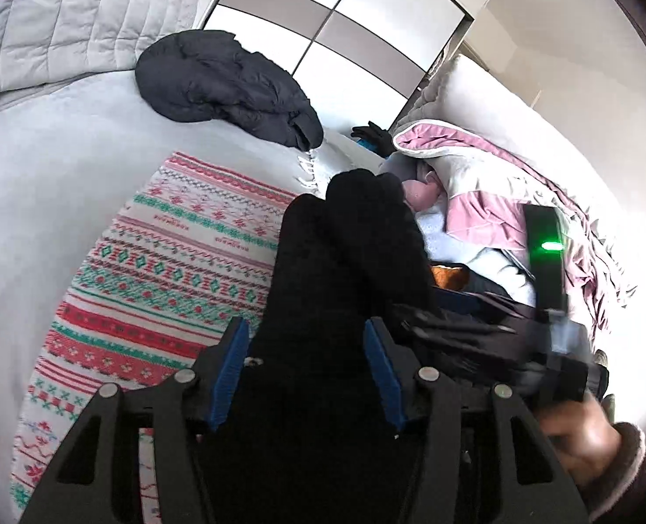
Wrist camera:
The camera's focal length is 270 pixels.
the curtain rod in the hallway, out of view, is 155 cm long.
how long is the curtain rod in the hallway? the curtain rod in the hallway is 155 cm long.
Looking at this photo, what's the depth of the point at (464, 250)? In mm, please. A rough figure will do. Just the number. 441
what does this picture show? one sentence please a gripper with blue pads reaches over a black garment on a bed, with a patterned textile and other clothes and bedding around it.
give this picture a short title gripper over clothes on a bed
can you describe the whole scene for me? a black gripper with blue pads is held over a dark garment lying on a bed with a pale cover. a red, green and white patterned cloth and a dark puffer jacket are on the left, and pink and white bedding is piled up on the right. behind the bed there's a white and grey panelled piece of furniture, and a hand is visible near the gripper at the lower right.
